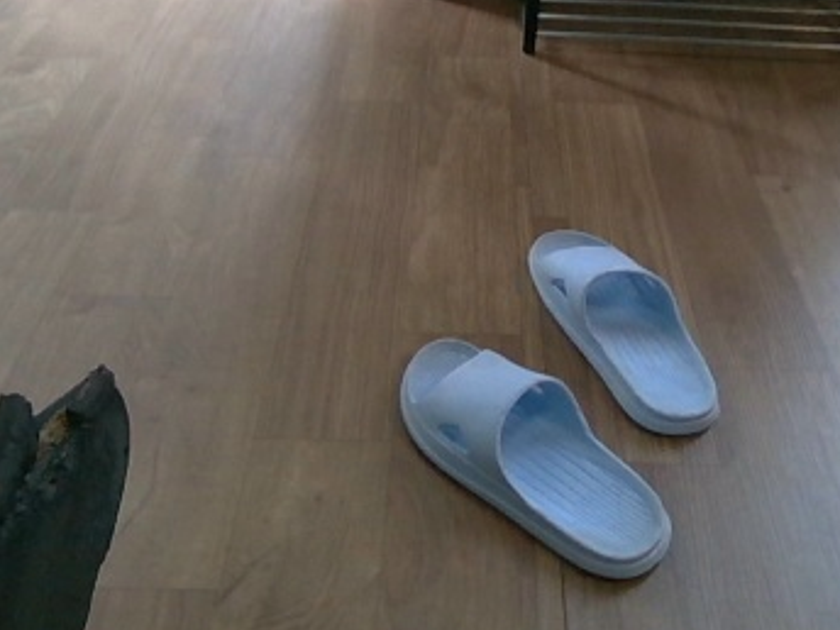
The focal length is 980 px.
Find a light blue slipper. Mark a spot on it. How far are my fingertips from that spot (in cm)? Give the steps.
Where the fingertips would meet: pixel (511, 406), depth ≈ 10.2 cm
Light blue slipper: pixel (501, 426), depth ≈ 69.4 cm
Ahead = object depth - fingertip depth = 69.4 - 10.2 = 59.2 cm
Right of the fingertips ≈ 4.5 cm
Down from the fingertips ≈ 13.8 cm
Straight-line distance = sqrt(ahead^2 + right^2 + down^2) = sqrt(59.2^2 + 4.5^2 + 13.8^2) = 61.0 cm
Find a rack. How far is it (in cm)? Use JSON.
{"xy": [587, 10], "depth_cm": 141.7}
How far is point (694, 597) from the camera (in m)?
0.65
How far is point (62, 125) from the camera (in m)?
1.12
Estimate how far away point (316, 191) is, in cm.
100.4
